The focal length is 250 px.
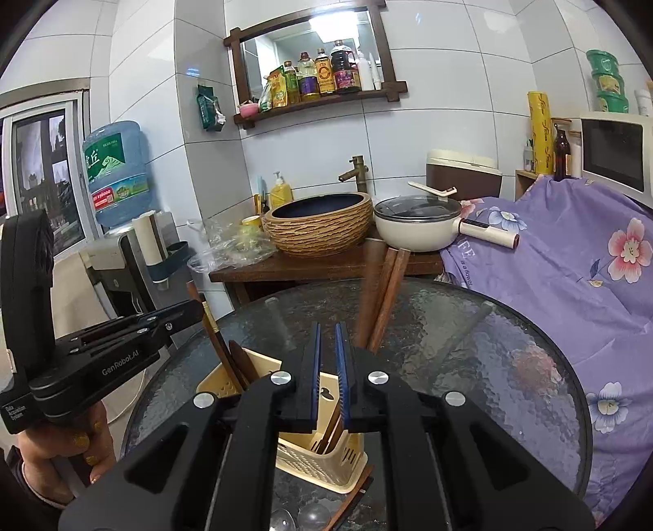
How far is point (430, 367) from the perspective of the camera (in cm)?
35.1

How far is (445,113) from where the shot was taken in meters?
0.84

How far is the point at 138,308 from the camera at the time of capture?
75.5cm

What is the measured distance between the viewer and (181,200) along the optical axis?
81.8 cm

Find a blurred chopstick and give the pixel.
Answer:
(365, 294)

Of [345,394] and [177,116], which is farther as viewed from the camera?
[177,116]

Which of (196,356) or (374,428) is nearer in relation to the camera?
(374,428)

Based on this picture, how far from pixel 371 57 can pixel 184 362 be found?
4.004 feet

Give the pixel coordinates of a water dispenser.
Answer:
(118, 176)

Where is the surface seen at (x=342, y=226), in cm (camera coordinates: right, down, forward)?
(5.0, -11.3, 74.8)

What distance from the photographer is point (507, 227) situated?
0.54 meters

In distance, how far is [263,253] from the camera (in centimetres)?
86.4

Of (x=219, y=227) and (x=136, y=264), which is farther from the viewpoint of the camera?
(x=219, y=227)

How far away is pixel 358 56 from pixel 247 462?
1.12 metres

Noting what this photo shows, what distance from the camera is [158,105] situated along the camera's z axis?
0.66 meters

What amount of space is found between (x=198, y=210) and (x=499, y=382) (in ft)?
3.23

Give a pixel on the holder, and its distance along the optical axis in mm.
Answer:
(323, 462), 135 mm

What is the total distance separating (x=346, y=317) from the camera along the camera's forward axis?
517 mm

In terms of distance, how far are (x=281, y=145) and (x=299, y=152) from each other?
0.304ft

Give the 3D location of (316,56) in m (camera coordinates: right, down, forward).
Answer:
(-0.039, -0.891, 0.811)
